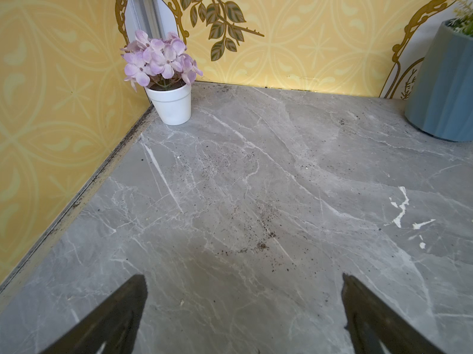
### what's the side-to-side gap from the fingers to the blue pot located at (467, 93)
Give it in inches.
11.2 inches right.

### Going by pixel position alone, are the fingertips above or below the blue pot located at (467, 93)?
Below.

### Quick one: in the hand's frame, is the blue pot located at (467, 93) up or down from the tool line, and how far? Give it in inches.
2.3 inches up.

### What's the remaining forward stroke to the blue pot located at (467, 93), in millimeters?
202 millimeters.

